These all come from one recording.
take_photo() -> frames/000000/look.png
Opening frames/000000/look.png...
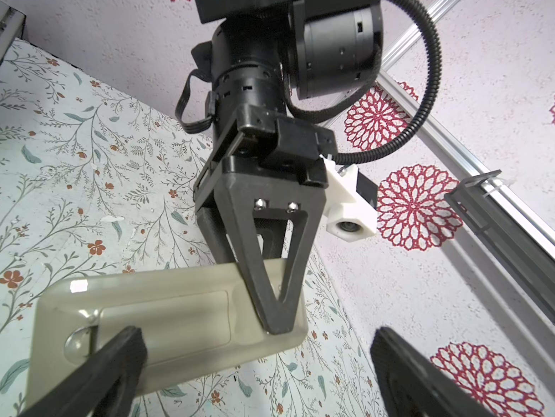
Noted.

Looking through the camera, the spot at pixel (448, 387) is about 6.9 centimeters away.
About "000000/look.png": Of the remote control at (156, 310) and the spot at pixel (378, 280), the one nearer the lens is the remote control at (156, 310).
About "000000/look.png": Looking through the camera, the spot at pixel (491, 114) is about 58.0 centimeters away.
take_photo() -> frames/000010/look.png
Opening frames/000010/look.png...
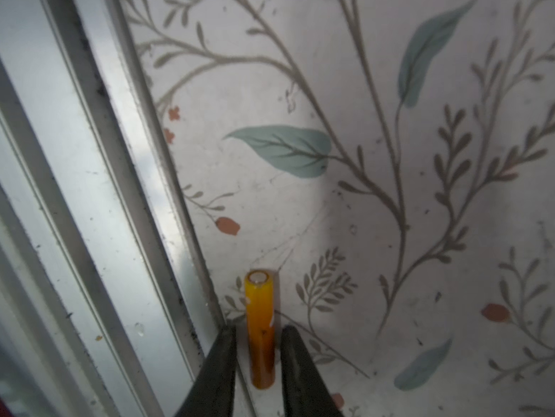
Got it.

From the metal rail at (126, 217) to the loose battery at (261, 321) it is 6.0 centimeters.
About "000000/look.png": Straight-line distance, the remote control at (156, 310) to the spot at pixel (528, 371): 68.4 centimeters.
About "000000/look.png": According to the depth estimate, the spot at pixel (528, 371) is 48.5 centimeters from the camera.
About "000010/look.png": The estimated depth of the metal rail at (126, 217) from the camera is 8.2 centimeters.
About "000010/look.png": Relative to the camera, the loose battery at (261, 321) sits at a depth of 8.8 centimeters.
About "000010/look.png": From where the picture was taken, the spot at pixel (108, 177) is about 7.8 centimeters away.
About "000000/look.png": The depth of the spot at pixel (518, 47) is 57.1 centimeters.
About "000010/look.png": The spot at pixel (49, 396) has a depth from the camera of 10.0 centimeters.
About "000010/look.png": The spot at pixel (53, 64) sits 6.8 centimeters from the camera.
